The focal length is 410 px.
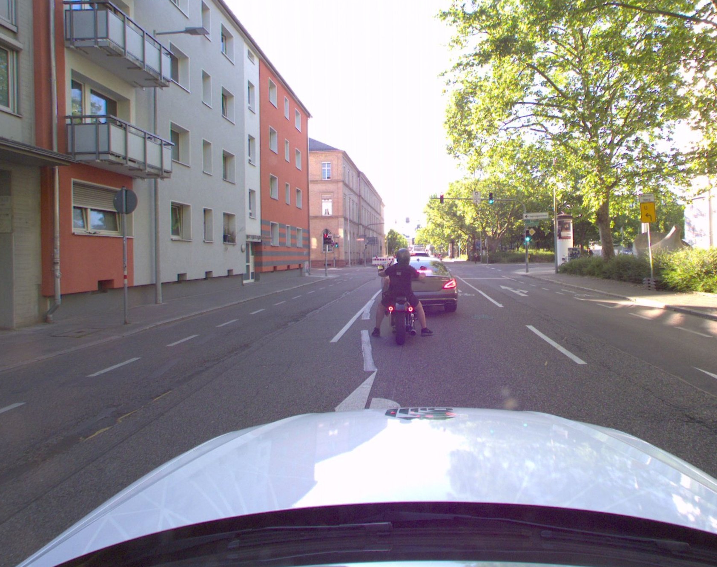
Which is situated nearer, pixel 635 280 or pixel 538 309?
pixel 538 309

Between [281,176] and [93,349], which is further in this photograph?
[281,176]

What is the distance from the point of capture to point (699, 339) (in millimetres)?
6487

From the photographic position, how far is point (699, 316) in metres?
8.82

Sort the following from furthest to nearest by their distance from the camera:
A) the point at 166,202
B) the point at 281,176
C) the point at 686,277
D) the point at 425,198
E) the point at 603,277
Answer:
the point at 425,198 > the point at 281,176 > the point at 603,277 > the point at 166,202 > the point at 686,277

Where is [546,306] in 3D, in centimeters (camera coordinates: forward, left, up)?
(1108, -532, -63)

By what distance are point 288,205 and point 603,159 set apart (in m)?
18.8

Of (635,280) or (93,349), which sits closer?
(93,349)

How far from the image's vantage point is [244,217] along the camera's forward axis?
2087 centimetres

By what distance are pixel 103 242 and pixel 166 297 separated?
3.52 m

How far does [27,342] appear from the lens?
884cm

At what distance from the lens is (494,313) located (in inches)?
391

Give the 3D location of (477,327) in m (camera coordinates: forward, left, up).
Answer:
(8.21, -2.45, -0.88)

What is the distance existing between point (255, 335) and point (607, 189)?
18.5 metres

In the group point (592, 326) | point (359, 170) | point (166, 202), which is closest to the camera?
point (592, 326)

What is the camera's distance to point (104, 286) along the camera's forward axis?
41.4ft

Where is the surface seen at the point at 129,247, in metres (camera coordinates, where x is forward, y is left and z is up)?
(13.06, 6.56, 1.09)

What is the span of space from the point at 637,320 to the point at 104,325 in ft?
39.5

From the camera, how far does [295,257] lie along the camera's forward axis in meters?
28.9

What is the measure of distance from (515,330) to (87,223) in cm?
1135

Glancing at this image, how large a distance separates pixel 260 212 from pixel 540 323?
17.8 meters

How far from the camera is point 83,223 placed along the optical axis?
11973 millimetres

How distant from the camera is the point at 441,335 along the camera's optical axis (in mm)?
7471
